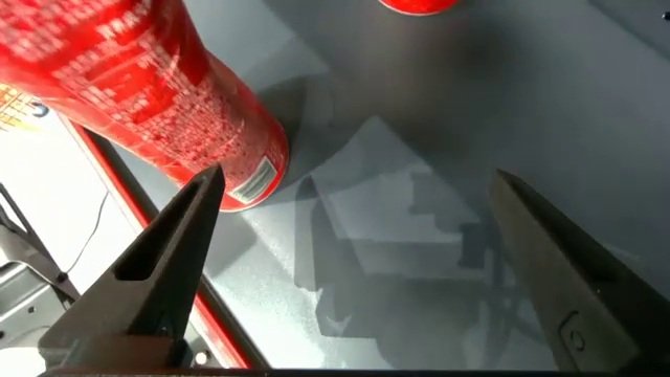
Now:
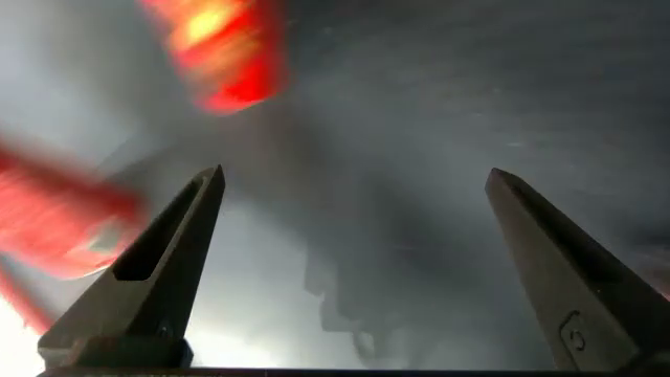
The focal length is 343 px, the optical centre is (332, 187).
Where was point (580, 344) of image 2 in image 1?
on the gripper
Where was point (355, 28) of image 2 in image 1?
out of view
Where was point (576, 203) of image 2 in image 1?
out of view
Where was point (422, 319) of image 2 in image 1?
hidden
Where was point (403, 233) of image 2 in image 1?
[616, 237]
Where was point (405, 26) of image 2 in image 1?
out of view
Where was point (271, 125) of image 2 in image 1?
[450, 49]
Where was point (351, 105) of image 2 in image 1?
[569, 40]
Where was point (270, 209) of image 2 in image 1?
[436, 165]
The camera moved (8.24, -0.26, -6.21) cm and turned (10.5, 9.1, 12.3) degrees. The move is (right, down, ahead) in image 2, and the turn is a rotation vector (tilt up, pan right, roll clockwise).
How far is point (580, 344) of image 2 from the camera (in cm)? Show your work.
In image 1: it moves with the camera, so can't triangulate
Estimated depth ≈ 7.8 cm
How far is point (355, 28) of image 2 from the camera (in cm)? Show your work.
In image 1: out of view, so can't triangulate
Estimated depth ≈ 29.8 cm
